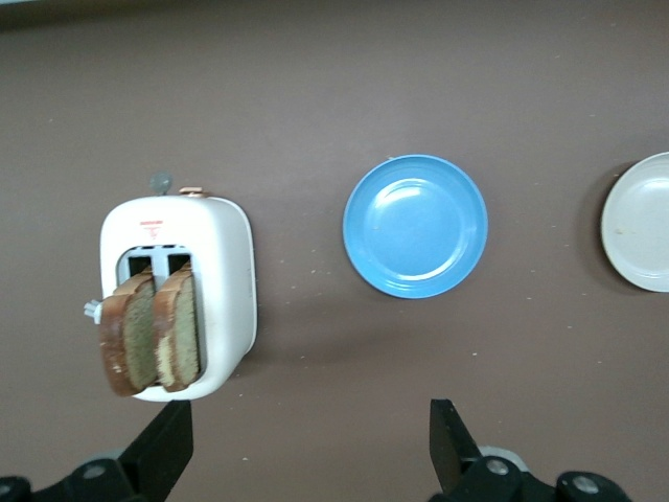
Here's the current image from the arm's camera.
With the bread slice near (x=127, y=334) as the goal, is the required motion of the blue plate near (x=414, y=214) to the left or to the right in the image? left
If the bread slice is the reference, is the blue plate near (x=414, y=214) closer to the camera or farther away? farther
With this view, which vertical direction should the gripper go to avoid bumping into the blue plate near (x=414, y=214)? down
